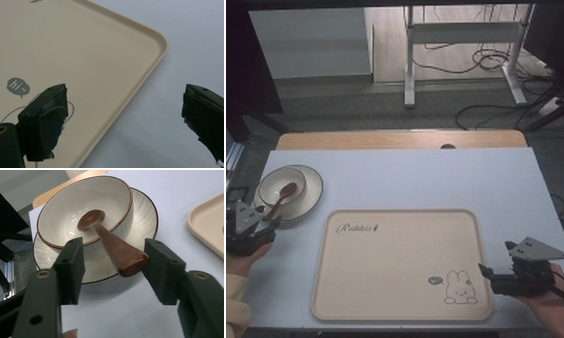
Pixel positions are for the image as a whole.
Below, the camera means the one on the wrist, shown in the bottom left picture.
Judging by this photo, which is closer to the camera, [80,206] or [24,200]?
[80,206]

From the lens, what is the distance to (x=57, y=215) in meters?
0.198

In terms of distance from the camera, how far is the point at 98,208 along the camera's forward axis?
0.703 feet

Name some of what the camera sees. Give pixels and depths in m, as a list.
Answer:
- ribbed plate (145, 215): 0.214 m
- white bowl (60, 215): 0.201 m

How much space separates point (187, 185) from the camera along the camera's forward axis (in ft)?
0.856

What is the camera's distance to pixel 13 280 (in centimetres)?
109.1

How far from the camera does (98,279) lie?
0.174 m

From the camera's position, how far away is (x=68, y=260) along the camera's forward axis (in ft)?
0.263

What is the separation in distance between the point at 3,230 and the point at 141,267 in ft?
4.413

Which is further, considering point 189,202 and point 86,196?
point 189,202

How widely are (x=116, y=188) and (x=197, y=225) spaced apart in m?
0.118

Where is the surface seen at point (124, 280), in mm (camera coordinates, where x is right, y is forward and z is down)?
(15, 187, 33)

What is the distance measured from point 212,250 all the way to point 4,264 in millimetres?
1435

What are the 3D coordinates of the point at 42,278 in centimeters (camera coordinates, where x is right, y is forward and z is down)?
(-3.3, 7.1, 1.2)

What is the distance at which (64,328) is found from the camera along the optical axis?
0.555ft

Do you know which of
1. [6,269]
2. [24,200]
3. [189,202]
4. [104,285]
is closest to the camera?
[104,285]

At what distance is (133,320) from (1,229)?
1.301m

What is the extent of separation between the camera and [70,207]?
20.8cm
